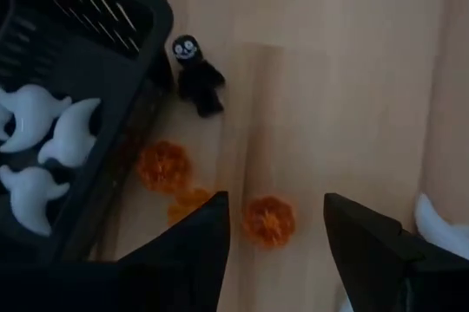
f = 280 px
Operator: The small translucent orange pumpkin trinket at (269, 221): does the gripper go up or down in its camera picture to point straight at it?
Robot: down
Operator: Ignoring left-right and up-down, how far ahead of the fingers along the tool axis is the small translucent orange pumpkin trinket at (269, 221)? (in centimetres)
Robot: 1.1
Operator: How far does the hand have to reach forward to get level with the white ghost at (29, 185)? (in centimetres)
Robot: 1.0
